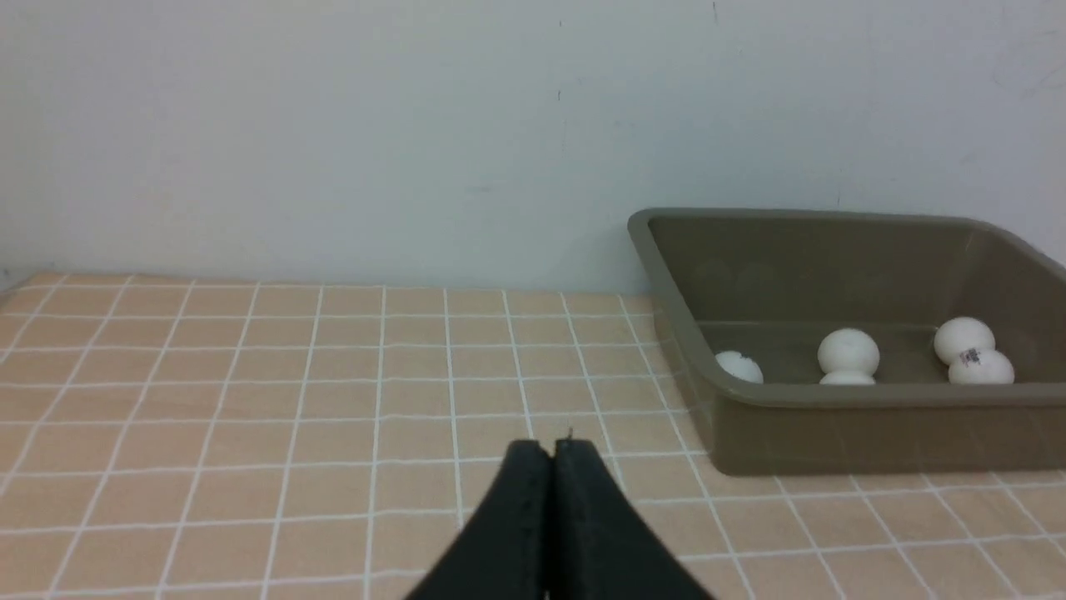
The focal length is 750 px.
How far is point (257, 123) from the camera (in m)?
0.526
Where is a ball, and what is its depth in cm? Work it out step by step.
Pixel: (849, 352)
Edges: (819, 349), (878, 353)
Apparent size = √((878 − 819)² + (353 − 349)²) = 59 px
Actual size ≈ 3.9 cm
Distance = focal length × actual size ÷ apparent size = 750 × 3.9 ÷ 59 = 49.6 cm
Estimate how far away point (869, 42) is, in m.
0.527
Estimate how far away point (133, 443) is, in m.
0.427
